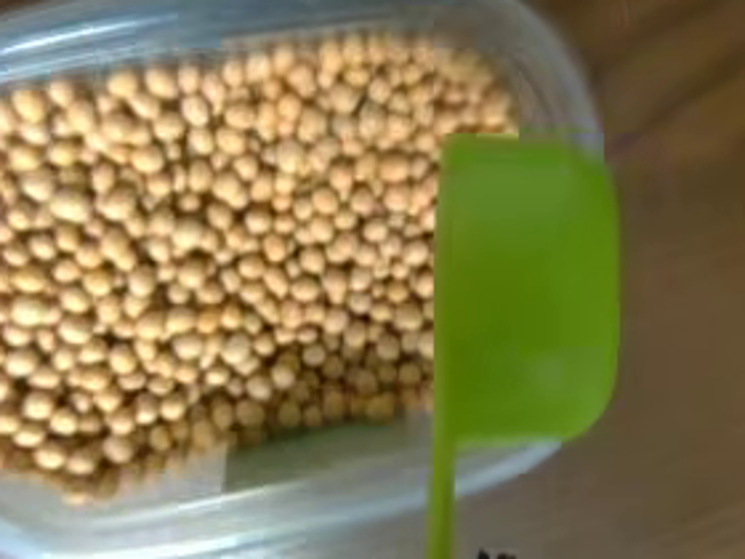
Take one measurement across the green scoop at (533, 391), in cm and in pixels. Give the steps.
Real size ≈ 2.2 cm
Endpoints: (435, 388), (610, 394)
Size in pixels = √((610 − 435)² + (394 − 388)²) = 175 px
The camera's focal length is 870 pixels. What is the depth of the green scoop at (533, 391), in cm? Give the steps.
Distance from the camera = focal length × real size / size in pixels = 870 × 2.2 / 175 = 10.9 cm
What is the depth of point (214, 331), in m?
0.208
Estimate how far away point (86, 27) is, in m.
0.171
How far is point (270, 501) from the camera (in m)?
0.195
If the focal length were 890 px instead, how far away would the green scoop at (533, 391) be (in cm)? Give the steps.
Distance from the camera = focal length × real size / size in pixels = 890 × 2.2 / 175 = 11.2 cm
